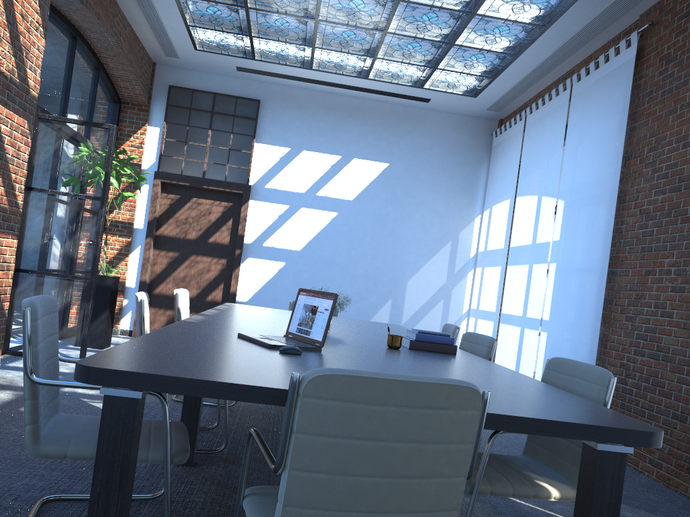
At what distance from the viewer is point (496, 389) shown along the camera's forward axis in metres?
2.32

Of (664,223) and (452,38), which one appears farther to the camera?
(452,38)

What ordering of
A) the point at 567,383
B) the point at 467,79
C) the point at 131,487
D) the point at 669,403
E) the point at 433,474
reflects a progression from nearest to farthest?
the point at 433,474
the point at 131,487
the point at 567,383
the point at 669,403
the point at 467,79

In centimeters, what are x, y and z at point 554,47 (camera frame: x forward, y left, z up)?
(646, -226, 254)

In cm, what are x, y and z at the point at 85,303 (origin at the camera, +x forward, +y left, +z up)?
(611, 265, -22)

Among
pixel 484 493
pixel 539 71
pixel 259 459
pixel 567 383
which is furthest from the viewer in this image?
pixel 539 71

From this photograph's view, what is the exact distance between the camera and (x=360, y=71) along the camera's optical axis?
26.1 feet

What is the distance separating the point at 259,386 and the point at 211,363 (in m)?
0.37

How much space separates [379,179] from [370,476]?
308 inches

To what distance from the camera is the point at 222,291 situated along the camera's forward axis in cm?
888

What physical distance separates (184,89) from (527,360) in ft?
19.9

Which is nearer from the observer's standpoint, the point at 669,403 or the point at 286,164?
the point at 669,403

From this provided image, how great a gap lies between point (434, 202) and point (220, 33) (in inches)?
153

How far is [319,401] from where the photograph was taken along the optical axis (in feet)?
4.82

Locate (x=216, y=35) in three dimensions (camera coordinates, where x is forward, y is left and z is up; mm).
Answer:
(7406, 1592, 3066)

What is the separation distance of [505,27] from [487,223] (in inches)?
127

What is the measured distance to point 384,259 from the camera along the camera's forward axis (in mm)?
9068

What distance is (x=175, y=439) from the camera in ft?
8.12

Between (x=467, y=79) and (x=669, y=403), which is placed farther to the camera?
(x=467, y=79)

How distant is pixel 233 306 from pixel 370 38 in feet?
11.8

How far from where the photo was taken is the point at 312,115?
8.95 meters

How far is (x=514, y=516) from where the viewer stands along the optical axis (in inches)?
129

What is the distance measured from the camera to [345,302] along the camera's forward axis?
3.96 m
